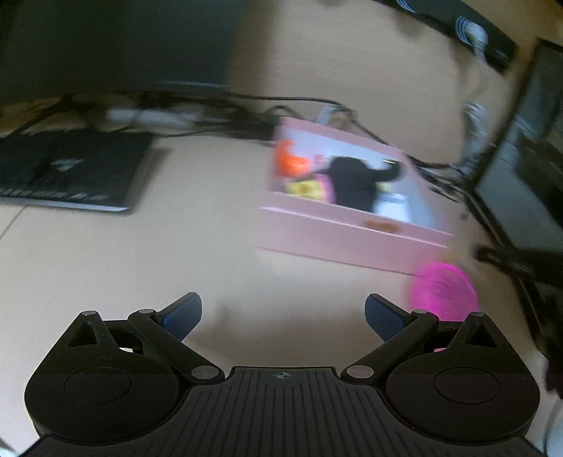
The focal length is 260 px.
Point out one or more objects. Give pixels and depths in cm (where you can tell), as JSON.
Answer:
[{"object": "pink toy strainer", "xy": [443, 294]}, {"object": "black keyboard", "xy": [70, 172], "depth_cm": 23.1}, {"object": "monitor", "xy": [106, 46], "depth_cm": 24.0}]

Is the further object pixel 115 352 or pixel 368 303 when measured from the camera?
pixel 368 303

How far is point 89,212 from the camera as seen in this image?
9.27 inches

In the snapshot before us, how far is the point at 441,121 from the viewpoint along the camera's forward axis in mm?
423

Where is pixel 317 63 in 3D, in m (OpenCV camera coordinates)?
(0.063, -0.291, 0.382)

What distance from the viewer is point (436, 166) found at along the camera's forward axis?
1.503 ft

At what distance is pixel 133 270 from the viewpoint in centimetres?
20.4

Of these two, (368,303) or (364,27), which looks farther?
(364,27)

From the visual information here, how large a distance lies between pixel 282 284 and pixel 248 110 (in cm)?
33.9

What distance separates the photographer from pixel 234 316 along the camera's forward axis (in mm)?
199

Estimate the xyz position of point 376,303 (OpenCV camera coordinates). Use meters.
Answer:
(0.048, 0.036, 0.122)

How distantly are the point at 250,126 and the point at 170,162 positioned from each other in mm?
154

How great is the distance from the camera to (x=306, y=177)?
0.286 meters

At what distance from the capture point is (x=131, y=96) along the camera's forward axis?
0.374m

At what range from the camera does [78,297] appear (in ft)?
0.558

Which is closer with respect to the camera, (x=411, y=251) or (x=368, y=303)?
(x=368, y=303)

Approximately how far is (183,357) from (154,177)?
28.9 centimetres

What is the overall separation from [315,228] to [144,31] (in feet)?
1.123
